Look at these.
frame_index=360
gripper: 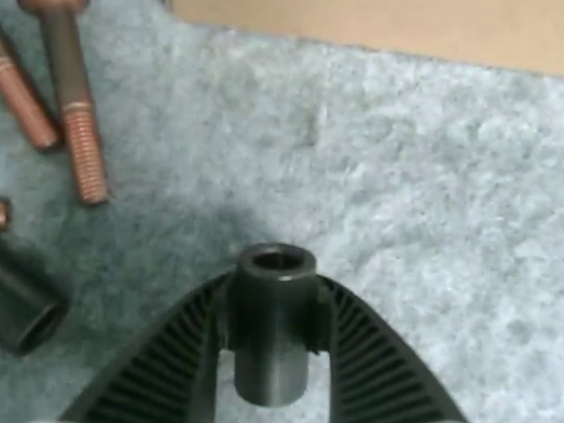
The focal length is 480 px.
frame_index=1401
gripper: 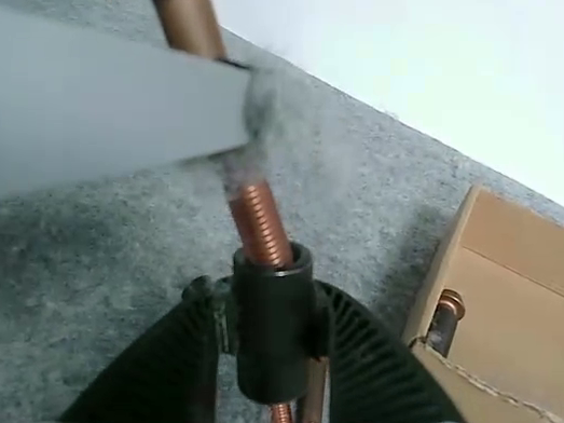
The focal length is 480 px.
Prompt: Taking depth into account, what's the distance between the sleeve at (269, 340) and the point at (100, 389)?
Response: 3.7 centimetres

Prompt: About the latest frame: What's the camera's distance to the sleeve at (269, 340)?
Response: 10.8 centimetres

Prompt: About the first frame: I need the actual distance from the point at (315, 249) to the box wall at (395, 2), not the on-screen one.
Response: 7.2 centimetres

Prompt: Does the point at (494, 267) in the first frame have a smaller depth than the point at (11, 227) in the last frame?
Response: yes

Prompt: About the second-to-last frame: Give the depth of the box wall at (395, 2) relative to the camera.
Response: 13.0 centimetres

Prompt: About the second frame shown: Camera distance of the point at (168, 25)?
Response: 8.9 centimetres

